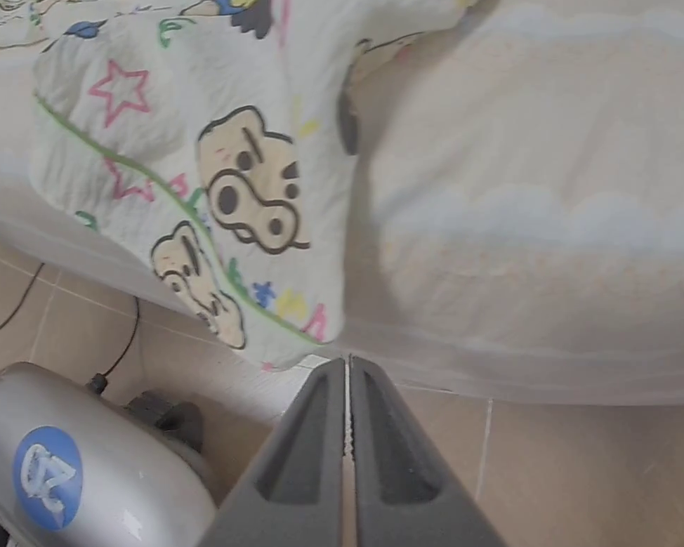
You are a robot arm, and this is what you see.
A string stretched from the spot at pixel (237,135) to the spot at pixel (619,456) would measure 572 millimetres.
A string stretched from the spot at pixel (288,197) to the spot at pixel (38,360) would measure 792 millimetres.
A string stretched from the spot at pixel (97,66) to the spot at pixel (671,166) would measure 198 millimetres.
